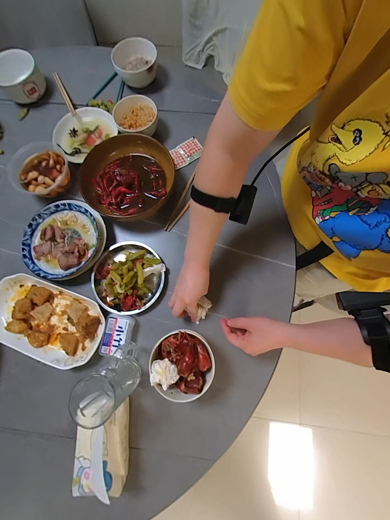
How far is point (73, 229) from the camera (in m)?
0.46
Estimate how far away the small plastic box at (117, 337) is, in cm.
43.9
